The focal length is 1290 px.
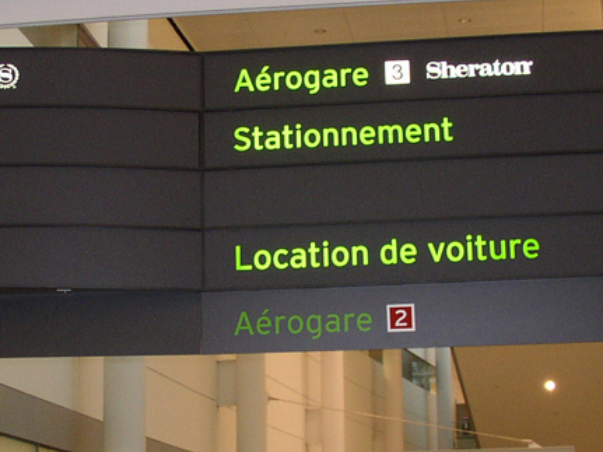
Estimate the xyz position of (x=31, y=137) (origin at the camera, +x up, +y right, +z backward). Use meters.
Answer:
(0.43, -1.33, -6.28)

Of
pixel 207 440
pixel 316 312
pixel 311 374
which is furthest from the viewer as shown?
pixel 311 374

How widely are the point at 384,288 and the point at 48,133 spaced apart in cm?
181

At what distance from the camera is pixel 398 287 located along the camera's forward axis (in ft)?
19.9

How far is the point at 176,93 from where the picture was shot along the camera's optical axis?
21.2ft

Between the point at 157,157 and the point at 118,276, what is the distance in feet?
2.12

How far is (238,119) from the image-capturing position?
645 cm

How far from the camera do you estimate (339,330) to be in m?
5.99

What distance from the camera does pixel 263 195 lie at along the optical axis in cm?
630

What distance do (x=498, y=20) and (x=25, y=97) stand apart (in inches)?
643

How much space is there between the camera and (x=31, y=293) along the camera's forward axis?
6146mm

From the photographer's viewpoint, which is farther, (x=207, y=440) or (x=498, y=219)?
(x=207, y=440)

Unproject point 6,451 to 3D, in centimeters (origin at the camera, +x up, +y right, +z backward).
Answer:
(-288, -376, -1617)

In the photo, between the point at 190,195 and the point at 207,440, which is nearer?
the point at 190,195

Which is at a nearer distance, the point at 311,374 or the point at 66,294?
the point at 66,294

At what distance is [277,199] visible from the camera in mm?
6288

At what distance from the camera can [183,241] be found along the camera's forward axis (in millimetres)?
6229

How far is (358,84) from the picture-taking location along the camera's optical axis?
6447mm

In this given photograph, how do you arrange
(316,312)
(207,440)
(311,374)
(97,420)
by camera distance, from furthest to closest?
(311,374), (207,440), (97,420), (316,312)

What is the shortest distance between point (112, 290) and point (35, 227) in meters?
0.48

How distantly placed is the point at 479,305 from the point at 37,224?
2.12m

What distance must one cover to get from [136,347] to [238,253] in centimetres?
67

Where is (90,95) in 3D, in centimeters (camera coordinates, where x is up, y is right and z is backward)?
(65, -106, -641)
